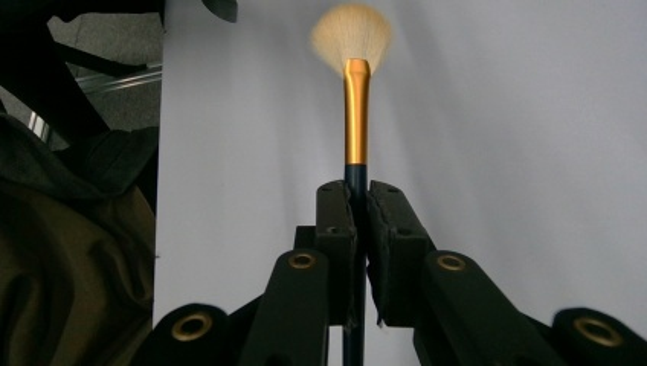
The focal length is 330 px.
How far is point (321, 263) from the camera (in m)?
0.07
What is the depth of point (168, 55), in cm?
27.4
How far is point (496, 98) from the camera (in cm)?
21.7
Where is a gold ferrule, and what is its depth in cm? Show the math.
Pixel: (356, 69)
Edges: (357, 60), (357, 163)
Apparent size = 163 - 60 = 103 px
Actual size ≈ 2.8 cm
Distance = focal length * actual size / apparent size = 330 * 2.8 / 103 = 9.0 cm
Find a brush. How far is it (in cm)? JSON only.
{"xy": [351, 31], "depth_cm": 8.7}
